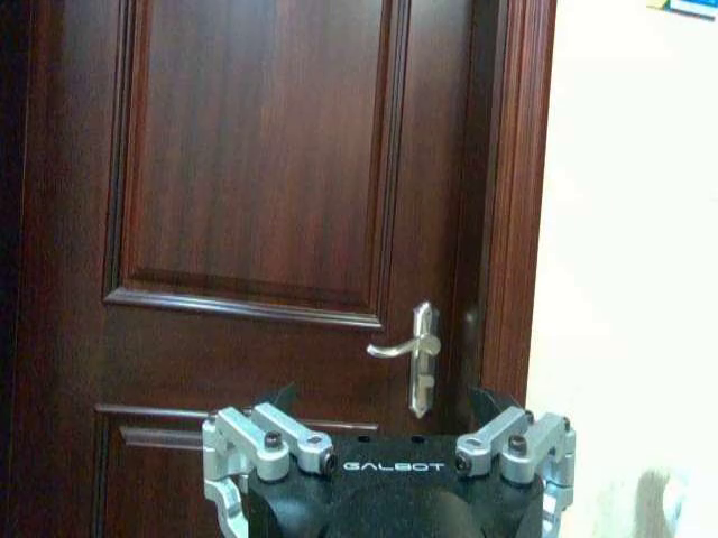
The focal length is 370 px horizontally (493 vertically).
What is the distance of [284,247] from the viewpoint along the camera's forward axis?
578 millimetres

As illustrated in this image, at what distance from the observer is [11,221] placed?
505mm

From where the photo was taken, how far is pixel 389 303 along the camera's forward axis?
1.963 ft

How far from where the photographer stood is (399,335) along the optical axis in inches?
23.64

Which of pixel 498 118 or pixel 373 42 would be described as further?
pixel 373 42

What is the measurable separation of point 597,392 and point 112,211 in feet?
2.465

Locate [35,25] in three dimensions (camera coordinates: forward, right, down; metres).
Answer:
(0.519, -0.468, -0.262)

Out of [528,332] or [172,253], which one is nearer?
[528,332]

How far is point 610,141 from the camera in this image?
54.3cm

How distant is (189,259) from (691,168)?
2.547 feet

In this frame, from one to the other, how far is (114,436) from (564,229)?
27.92 inches

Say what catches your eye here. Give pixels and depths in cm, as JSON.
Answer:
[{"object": "door handle", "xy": [415, 356], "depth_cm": 58.6}]

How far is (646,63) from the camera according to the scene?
21.60 inches

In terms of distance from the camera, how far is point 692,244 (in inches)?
22.08

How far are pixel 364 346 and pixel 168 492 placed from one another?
34.4cm

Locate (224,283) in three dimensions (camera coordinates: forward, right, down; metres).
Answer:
(0.567, -0.218, 0.013)

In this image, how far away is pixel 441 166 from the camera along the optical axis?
1.990ft
